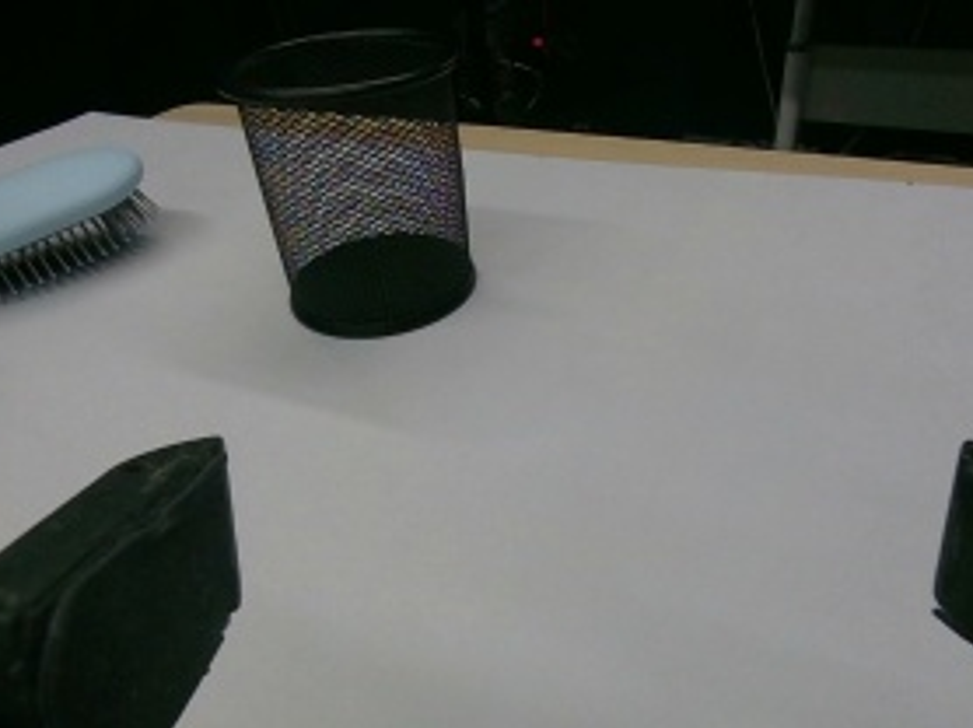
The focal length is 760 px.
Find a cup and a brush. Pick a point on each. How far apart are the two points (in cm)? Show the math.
Cup: pixel (341, 96), depth: about 25.2 cm
Brush: pixel (47, 218), depth: about 35.5 cm
Offset in the image plane: about 16.3 cm
Depth offset = 35.5 - 25.2 = 10.3 cm
Straight-line distance = sqrt(offset in the image plane^2 + depth offset^2) = sqrt(16.3^2 + 10.3^2) = 19.3 cm
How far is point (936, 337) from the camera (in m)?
0.28
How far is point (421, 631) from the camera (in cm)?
19.9
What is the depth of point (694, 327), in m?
0.30
